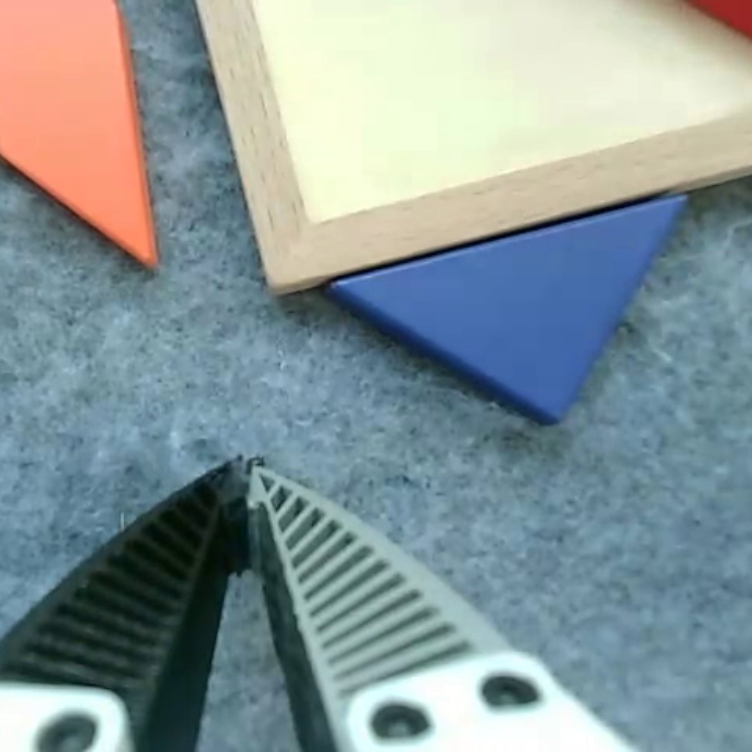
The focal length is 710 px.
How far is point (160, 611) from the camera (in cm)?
9.2
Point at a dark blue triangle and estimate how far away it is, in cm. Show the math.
Location: (509, 306)
Opposite edges: (504, 236), (551, 421)
Span in pixels = √((551 − 504)² + (421 − 236)²) = 191 px
Physical span ≈ 3.3 cm
Distance from the camera = focal length × physical span / span in pixels = 710 × 3.3 / 191 = 12.3 cm
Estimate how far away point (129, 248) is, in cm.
12.7
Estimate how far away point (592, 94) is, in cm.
13.2
